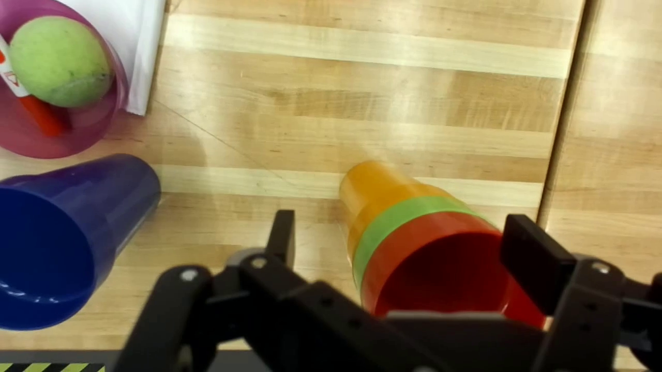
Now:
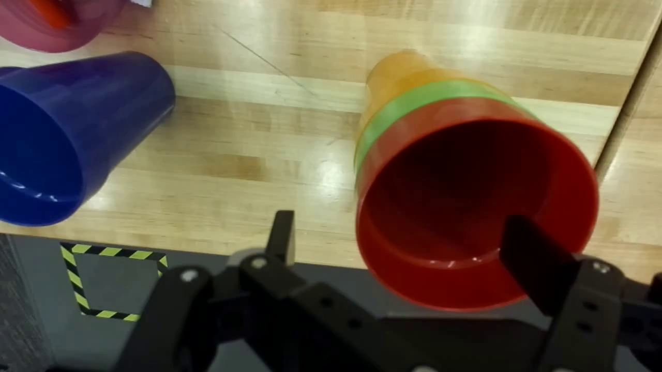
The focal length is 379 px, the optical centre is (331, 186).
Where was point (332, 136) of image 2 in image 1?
[309, 220]
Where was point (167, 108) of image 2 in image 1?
[153, 203]
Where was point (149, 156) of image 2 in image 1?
[129, 251]
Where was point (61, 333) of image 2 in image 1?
out of view
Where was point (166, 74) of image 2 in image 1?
[153, 172]
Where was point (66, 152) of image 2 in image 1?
[64, 252]
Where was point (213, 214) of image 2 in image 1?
hidden
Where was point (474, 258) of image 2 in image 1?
hidden
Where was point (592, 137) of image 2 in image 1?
[528, 208]
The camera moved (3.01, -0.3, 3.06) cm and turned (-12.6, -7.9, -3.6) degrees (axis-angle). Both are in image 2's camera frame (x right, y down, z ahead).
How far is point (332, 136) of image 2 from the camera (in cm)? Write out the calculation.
In image 1: (309, 220)
Lens distortion: small
Corrected for the turn = (309, 220) rotated by (12.6, 7.9, 3.6) degrees = (362, 136)
Disparity in x = 362 − 332 = 30 px
Pixels from centre = 362 − 331 = 31 px
Depth = (focal length × move right − pixels from centre × move ahead) ÷ disparity = (379 × 3.01 − 31 × 3.06) ÷ 30 = (1140.79 − 94.86) ÷ 30 = 1045.93 ÷ 30 = 34.9 cm
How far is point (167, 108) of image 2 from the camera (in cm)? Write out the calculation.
In image 1: (153, 203)
Lens distortion: small
Corrected for the turn = (153, 203) rotated by (12.6, 7.9, 3.6) degrees = (213, 111)
Disparity in x = 213 − 167 = 46 px
Pixels from centre = 213 − 331 = -118 px
Depth = (focal length × move right − pixels from centre × move ahead) ÷ disparity = (379 × 3.01 − (-118) × 3.06) ÷ 46 = (1140.79 − (-361.08)) ÷ 46 = 1501.87 ÷ 46 = 32.6 cm
